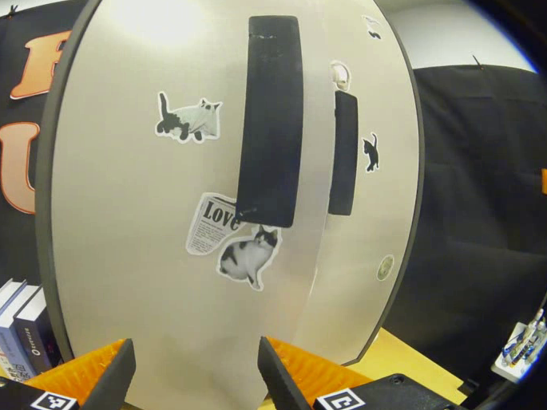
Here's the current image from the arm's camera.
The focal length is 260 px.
i need the depth for the surface at column 13, row 74
Answer: The surface at column 13, row 74 is at a depth of 36.5 centimetres.
Estimate the camera's range to the surface at column 378, row 319.
Answer: In camera coordinates, the surface at column 378, row 319 has a depth of 36.4 centimetres.
Depth of the surface at column 48, row 81 from the viewer?
Answer: Seen from the camera, the surface at column 48, row 81 lies at a depth of 42.3 centimetres.
What's the distance from my viewpoint to the surface at column 352, row 376?
Answer: The photo places the surface at column 352, row 376 at a depth of 8.9 centimetres.
Please report the distance between the lens and the surface at column 112, row 375.
Answer: The surface at column 112, row 375 is at a depth of 7.4 centimetres.
Does the camera see the surface at column 41, row 365 at a greater distance than the surface at column 0, row 125? True or false?
Answer: False
